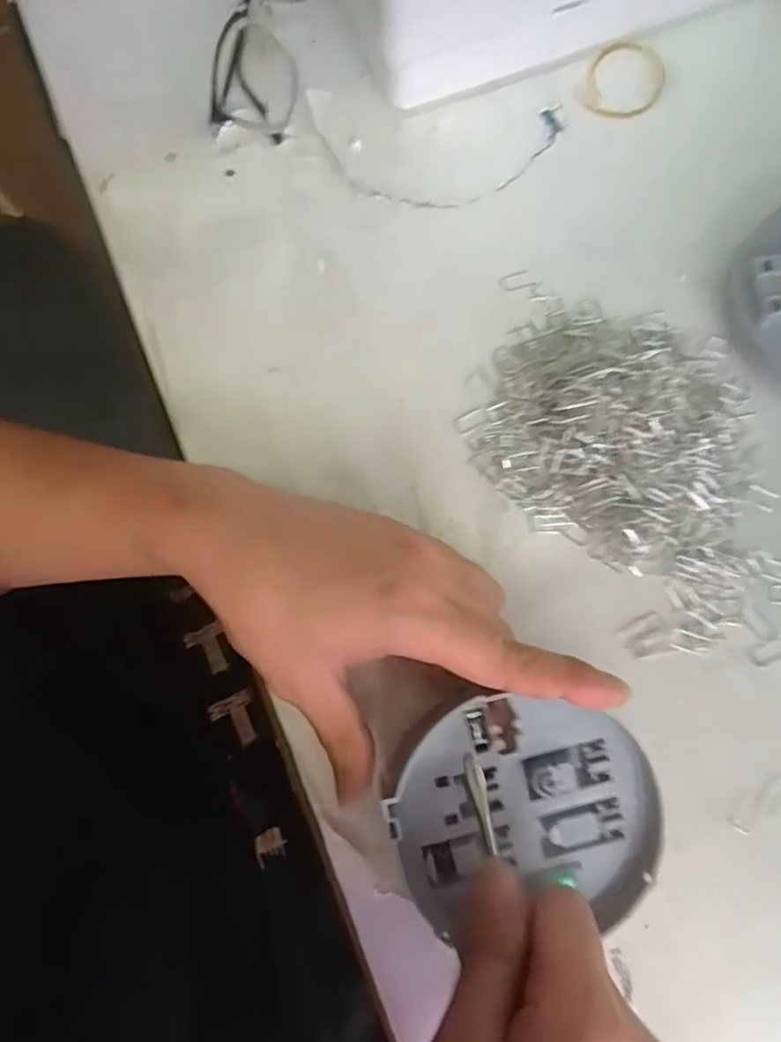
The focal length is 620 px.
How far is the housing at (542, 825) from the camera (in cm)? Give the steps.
Edges: (383, 813), (663, 813)
Real span: about 11.1 cm
Span in the image = 663 - 383 = 280 px
Distance = focal length * real span / span in the image = 620 * 11.1 / 280 = 24.6 cm
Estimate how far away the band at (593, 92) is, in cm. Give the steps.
Edges: (578, 87), (664, 86)
Real span: about 4.6 cm
Span in the image = sqrt((664 - 578)^2 + (87 - 86)^2) = 86 px
Distance = focal length * real span / span in the image = 620 * 4.6 / 86 = 33.2 cm
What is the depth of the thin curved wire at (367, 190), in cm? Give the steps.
Edges: (318, 142), (564, 126)
Real span: about 13.1 cm
Span in the image = sqrt((564 - 318)^2 + (142 - 126)^2) = 247 px
Distance = focal length * real span / span in the image = 620 * 13.1 / 247 = 32.9 cm
